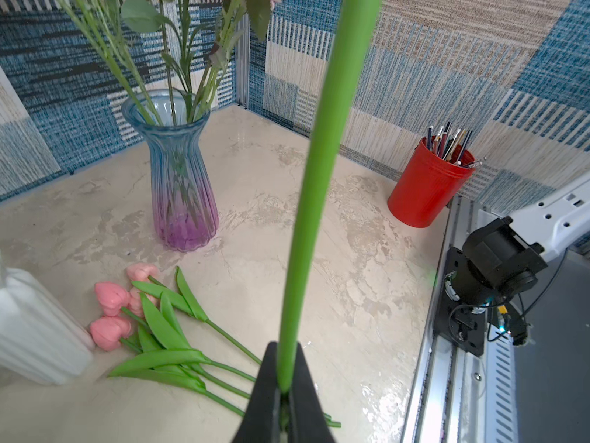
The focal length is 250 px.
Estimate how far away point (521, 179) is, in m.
0.57
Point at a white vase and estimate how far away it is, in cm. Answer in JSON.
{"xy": [7, 320], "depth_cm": 19.7}
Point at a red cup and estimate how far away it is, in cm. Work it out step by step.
Location: (433, 179)
Edges: (403, 222), (444, 160)
Span in pixels = √((444 - 403)² + (222 - 160)²) = 74 px
True span ≈ 15.0 cm
Distance = focal length · true span / span in pixels = 250 · 15.0 / 74 = 50.7 cm
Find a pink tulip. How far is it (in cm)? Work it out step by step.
Location: (108, 328)
Edges: (99, 318), (119, 339)
Span in pixels = √((119 - 99)² + (339 - 318)²) = 29 px
True span ≈ 3.5 cm
Distance = focal length · true span / span in pixels = 250 · 3.5 / 29 = 30.2 cm
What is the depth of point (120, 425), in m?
0.27
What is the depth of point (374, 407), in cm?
31.7
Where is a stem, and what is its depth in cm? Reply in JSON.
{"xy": [209, 322], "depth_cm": 34.2}
